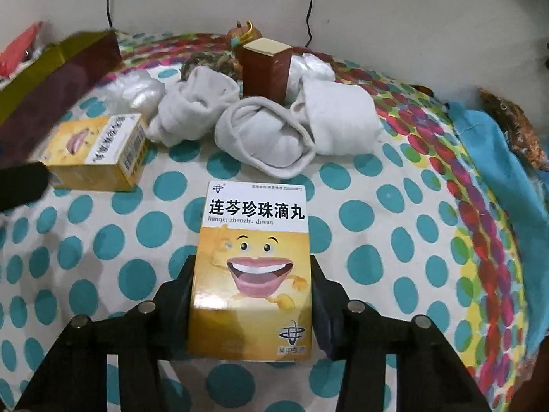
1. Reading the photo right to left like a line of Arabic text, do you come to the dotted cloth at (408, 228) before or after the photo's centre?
before
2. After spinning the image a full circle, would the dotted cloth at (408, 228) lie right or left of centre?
right
